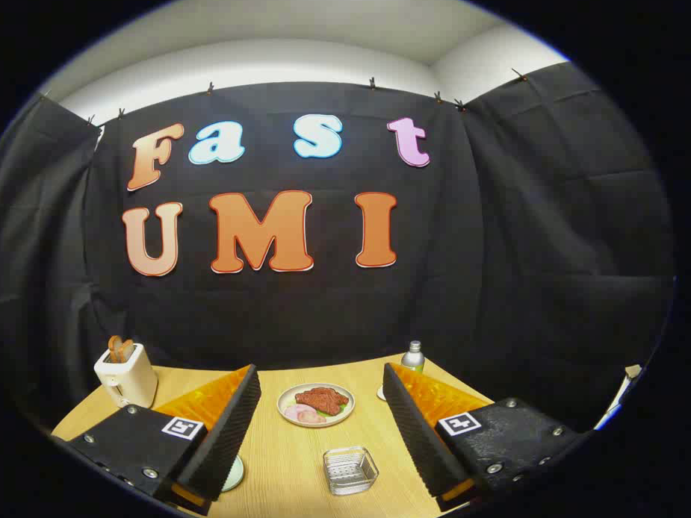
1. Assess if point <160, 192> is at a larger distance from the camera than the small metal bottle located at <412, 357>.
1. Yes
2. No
1
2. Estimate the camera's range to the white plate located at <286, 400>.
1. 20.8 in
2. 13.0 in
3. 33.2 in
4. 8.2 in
1
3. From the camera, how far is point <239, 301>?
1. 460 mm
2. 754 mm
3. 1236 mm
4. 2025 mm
2
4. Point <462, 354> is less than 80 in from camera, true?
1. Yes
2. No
1
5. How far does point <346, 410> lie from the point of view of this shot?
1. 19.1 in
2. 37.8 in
1
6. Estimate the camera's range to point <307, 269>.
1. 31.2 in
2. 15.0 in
1
